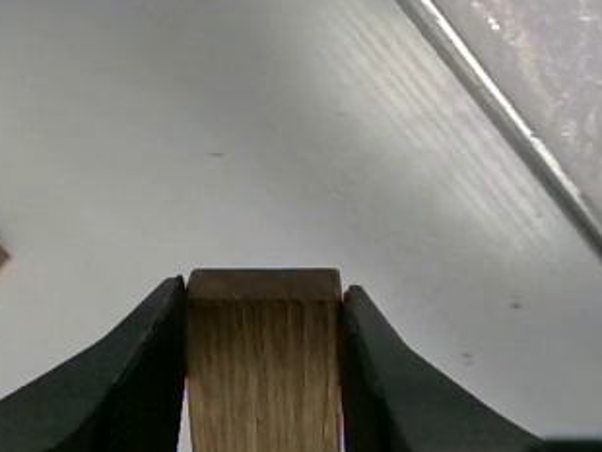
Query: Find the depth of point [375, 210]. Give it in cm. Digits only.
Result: 35.8
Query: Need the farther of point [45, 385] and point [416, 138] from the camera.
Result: point [416, 138]
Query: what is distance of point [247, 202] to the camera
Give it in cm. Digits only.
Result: 36.7
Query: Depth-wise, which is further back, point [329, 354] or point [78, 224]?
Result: point [78, 224]
